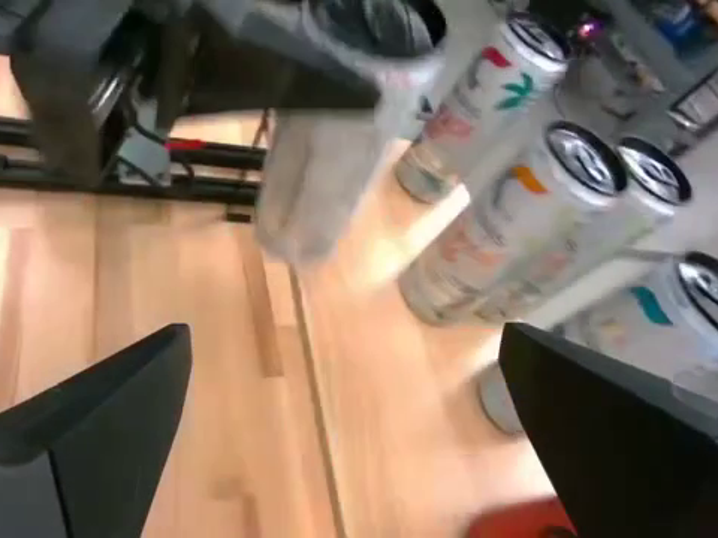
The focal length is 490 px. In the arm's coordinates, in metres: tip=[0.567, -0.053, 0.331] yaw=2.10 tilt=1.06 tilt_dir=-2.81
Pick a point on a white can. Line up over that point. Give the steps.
White can: pixel (658, 195)
Where the gripper would land: below the image
Error right in the image ≈ 0.203 m
Error up in the image ≈ 0.144 m
Image right, in the arm's axes = (cos(yaw), sin(yaw)) = (cos(2.10), sin(2.10)) = (-0.505, 0.863)
Image up, in the arm's axes = (-sin(yaw), cos(yaw)) = (-0.863, -0.505)
Move = error right × image right + error up × image up = 0.203 × (-0.505, 0.863) + 0.144 × (-0.863, -0.505) = (-0.227, 0.102) m
Target = tip + move = (0.567, -0.053) + (-0.227, 0.102) = (0.340, 0.049) m
Distance to move = √((-0.227)² + 0.102²) = 0.249 m
Lined up before the move (within 0.02 m)? 0.249 ≥ 0.02, so no
